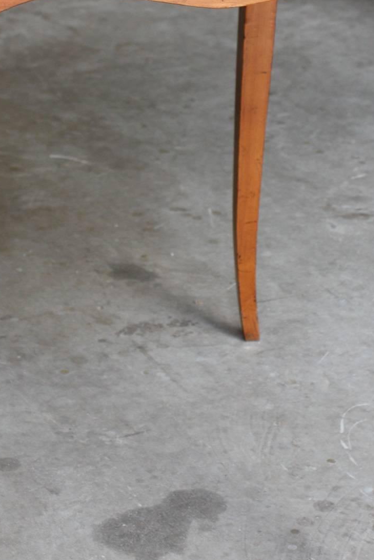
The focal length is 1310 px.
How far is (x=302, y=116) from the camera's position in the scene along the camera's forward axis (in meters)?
2.54

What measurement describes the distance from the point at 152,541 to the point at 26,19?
206 cm

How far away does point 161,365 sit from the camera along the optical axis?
170 centimetres

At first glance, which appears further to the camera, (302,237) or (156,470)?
(302,237)

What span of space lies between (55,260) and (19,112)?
67cm

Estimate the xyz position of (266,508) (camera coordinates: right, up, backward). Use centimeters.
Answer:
(9, -24, -142)

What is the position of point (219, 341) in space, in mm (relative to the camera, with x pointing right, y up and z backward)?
(43, -81, -1762)

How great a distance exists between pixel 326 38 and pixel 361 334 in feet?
4.74

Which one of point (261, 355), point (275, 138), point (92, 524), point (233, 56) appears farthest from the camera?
point (233, 56)

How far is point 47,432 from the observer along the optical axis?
1.55 m

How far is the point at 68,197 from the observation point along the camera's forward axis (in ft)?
7.18

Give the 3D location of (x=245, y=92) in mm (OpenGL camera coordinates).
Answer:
(75, 238, -1651)

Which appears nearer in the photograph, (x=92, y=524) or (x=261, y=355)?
(x=92, y=524)

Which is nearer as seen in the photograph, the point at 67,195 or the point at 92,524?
the point at 92,524

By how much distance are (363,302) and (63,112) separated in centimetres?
94

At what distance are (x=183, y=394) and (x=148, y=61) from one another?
139 centimetres

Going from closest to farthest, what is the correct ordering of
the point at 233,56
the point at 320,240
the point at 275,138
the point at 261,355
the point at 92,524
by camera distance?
the point at 92,524
the point at 261,355
the point at 320,240
the point at 275,138
the point at 233,56

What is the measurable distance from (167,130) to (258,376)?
899 mm

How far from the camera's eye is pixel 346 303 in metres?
1.85

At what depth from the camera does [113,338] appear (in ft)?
5.78

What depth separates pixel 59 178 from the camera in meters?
2.26

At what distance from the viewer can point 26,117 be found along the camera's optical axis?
254cm

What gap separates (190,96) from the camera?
8.69ft
